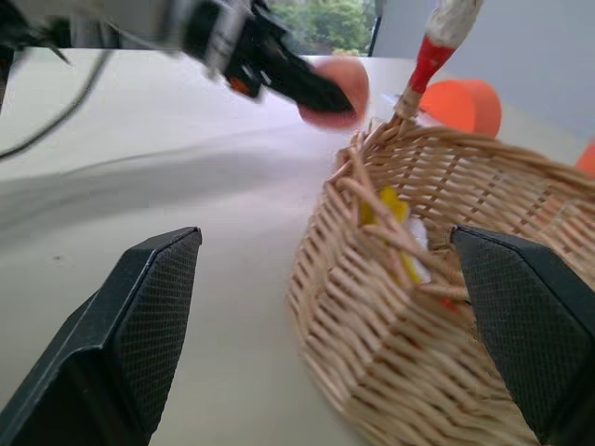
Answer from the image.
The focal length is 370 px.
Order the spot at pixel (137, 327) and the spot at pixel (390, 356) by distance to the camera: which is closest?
the spot at pixel (137, 327)
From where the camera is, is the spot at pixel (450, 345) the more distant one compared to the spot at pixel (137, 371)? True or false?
true
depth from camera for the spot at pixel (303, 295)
20.3 cm
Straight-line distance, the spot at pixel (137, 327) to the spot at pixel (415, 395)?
13.3 cm
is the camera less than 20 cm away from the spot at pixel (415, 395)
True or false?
true
